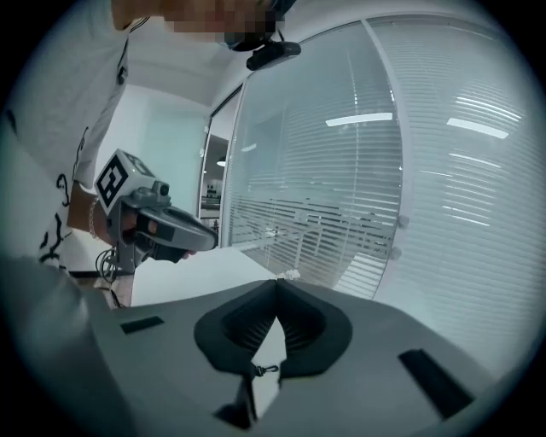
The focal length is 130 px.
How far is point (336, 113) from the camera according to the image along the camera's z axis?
0.414m

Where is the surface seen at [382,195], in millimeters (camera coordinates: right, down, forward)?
(339, -67, 331)

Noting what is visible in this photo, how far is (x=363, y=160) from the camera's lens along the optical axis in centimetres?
36.8

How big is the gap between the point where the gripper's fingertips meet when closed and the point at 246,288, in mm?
22

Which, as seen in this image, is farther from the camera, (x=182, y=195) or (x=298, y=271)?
(x=182, y=195)

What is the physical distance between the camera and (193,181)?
1596 mm

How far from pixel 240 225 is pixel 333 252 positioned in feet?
2.062

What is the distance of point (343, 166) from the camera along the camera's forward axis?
41.6cm

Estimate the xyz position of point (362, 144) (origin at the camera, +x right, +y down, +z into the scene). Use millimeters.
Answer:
(306, -250, 364)

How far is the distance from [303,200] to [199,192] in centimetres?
167.0

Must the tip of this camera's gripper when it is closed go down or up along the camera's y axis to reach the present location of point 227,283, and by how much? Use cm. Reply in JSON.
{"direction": "down", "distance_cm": 23.5}

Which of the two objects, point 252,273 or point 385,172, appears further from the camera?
point 252,273

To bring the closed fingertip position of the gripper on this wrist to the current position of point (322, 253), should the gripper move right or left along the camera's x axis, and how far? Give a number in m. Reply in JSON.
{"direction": "right", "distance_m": 0.194}

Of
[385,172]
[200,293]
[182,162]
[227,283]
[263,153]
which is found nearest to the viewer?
[385,172]

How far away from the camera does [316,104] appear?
18.37 inches

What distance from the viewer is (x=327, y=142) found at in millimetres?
454

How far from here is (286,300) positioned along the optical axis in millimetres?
88

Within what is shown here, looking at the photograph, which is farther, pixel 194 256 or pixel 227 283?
pixel 194 256

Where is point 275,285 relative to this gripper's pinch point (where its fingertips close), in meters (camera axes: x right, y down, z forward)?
(0.008, 0.004, -0.008)

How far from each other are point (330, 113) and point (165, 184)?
0.620m

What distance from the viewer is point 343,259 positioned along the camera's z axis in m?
0.418

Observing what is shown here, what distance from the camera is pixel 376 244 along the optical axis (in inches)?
13.46

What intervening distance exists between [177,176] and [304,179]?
171.3cm

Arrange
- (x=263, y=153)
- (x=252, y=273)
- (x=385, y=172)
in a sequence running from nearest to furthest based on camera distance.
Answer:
(x=385, y=172)
(x=252, y=273)
(x=263, y=153)

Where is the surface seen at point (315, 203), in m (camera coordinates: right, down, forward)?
(0.164, -0.052, 0.499)

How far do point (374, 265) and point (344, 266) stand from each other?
107mm

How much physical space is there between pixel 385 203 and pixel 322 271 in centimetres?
33.6
